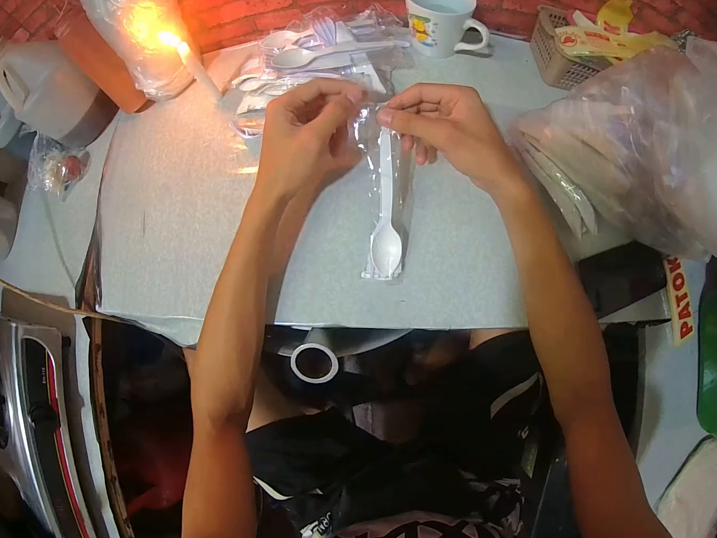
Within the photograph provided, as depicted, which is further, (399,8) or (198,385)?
(399,8)

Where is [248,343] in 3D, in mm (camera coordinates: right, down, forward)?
(-111, 75, 312)

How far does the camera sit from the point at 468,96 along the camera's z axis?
0.843 ft

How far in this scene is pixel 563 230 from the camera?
330 millimetres

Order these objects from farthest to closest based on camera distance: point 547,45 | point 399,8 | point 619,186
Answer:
point 399,8
point 547,45
point 619,186

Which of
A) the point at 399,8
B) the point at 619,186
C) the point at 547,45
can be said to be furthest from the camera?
the point at 399,8

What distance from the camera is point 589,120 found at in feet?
0.80

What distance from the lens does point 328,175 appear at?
1.212 ft

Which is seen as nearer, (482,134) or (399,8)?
(482,134)

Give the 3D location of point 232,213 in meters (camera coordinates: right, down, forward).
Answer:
(-0.152, -0.068, 0.372)

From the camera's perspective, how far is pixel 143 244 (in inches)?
14.80

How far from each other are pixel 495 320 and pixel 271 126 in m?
0.30

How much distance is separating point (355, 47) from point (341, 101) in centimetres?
14.4

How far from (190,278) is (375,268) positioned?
225mm

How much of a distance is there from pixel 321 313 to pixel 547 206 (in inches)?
11.37

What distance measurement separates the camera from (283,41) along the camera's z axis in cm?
34.3

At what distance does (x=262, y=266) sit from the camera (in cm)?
30.8

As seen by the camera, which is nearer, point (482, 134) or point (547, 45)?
point (482, 134)

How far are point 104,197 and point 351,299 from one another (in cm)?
42.2

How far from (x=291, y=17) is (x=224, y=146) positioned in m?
0.23

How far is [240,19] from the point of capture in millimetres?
362

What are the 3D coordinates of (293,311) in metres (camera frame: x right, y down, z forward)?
(-0.070, 0.046, 0.347)

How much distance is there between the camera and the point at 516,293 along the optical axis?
0.33m
